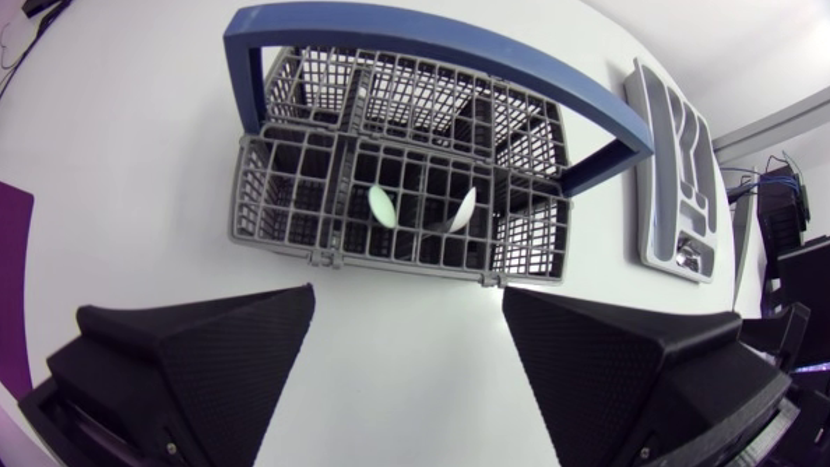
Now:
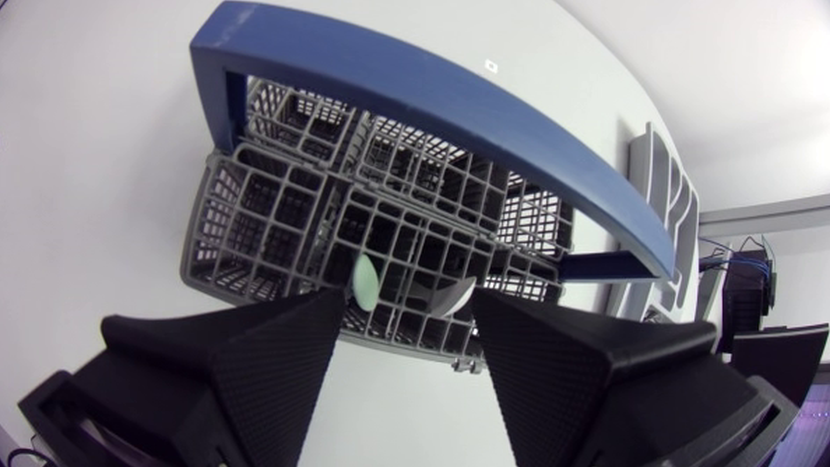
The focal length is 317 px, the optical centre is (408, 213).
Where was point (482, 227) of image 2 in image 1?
[478, 155]
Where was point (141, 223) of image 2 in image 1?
[186, 234]
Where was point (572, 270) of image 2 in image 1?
[573, 181]
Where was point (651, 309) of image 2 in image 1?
[684, 236]
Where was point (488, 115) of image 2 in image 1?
[419, 27]
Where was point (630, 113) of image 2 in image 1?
[619, 56]
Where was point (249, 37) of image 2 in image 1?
[262, 21]
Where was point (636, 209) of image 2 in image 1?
[574, 77]
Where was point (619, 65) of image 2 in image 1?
[596, 13]
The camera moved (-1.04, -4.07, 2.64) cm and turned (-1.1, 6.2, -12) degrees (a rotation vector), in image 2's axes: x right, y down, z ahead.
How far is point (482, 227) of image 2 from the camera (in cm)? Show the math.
Match in image 1: (478, 155)
Lens distortion: small
Without the rotation = (478, 155) rotated by (1.1, -6.2, 12) degrees = (454, 162)
Disparity in y = 162 - 227 = -65 px
Pixels from centre = 162 - 213 = -51 px
Depth = (focal length * move down - pixels from centre * move ahead) / disparity = (317 * (-4.07) - (-51) * 2.64) / (-65) = (-1290.19 - (-134.64)) / (-65) = -1155.55 / (-65) = 17.8 cm
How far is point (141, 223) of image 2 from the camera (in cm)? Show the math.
Match in image 1: (186, 234)
Lens distortion: too large to triangulate
Estimated depth ≈ 20.0 cm
